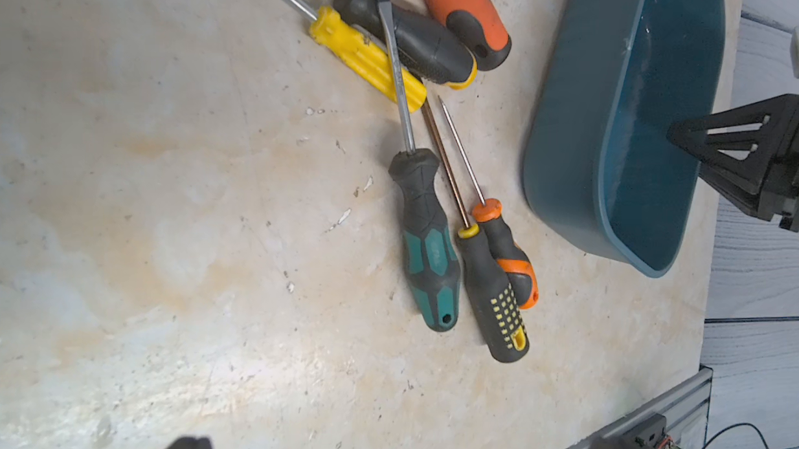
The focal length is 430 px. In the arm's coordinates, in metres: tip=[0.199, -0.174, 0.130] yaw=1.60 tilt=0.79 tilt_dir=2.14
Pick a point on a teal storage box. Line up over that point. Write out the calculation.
Teal storage box: at (599, 132)
Going straight down, the gripper lands at: (204, 308)
Offset right in the picture ≈ 0.213 m
Offset up in the picture ≈ 0.072 m
Picture right, in the arm's axes = (cos(yaw), sin(yaw)) = (cos(1.60), sin(1.60)) = (-0.029, 1.000)
Picture up, in the arm's axes = (-sin(yaw), cos(yaw)) = (-1.000, -0.029)
Move = offset right * picture right + offset up * picture up = 0.213 * (-0.029, 1.000) + 0.072 * (-1.000, -0.029) = (-0.078, 0.211) m
Goal = tip + move = (0.199, -0.174) + (-0.078, 0.211) = (0.121, 0.037) m
Length of the move = sqrt((-0.078)^2 + 0.211^2) = 0.225 m
Already lined up (within 0.02 m)? 0.225 >= 0.02, so no
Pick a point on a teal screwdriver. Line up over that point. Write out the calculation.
Teal screwdriver: at (430, 256)
Going straight down, the gripper lands at: (204, 308)
Offset right in the picture ≈ 0.107 m
Offset up in the picture ≈ 0.010 m
Picture right, in the arm's axes = (cos(yaw), sin(yaw)) = (cos(1.60), sin(1.60)) = (-0.029, 1.000)
Picture up, in the arm's axes = (-sin(yaw), cos(yaw)) = (-1.000, -0.029)
Move = offset right * picture right + offset up * picture up = 0.107 * (-0.029, 1.000) + 0.010 * (-1.000, -0.029) = (-0.013, 0.107) m
Goal = tip + move = (0.199, -0.174) + (-0.013, 0.107) = (0.186, -0.067) m
Length of the move = sqrt((-0.013)^2 + 0.107^2) = 0.108 m
Already lined up (within 0.02 m)? 0.108 >= 0.02, so no
